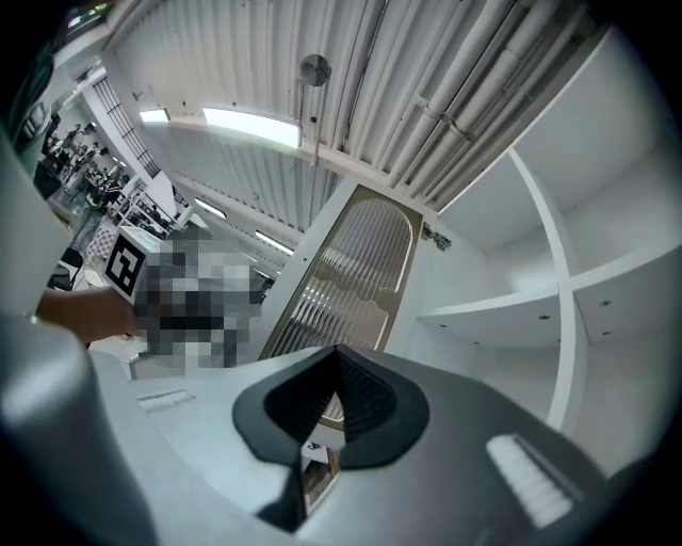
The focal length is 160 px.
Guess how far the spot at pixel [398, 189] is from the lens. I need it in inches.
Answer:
approx. 47.9 inches
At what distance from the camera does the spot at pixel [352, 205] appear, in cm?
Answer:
approx. 40.3 centimeters
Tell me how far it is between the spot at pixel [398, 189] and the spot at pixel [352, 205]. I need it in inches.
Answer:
approx. 41.7 inches
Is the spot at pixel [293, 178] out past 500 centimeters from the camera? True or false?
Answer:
false
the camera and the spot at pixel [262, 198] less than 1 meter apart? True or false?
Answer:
false
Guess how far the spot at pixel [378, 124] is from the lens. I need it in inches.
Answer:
approx. 42.4 inches
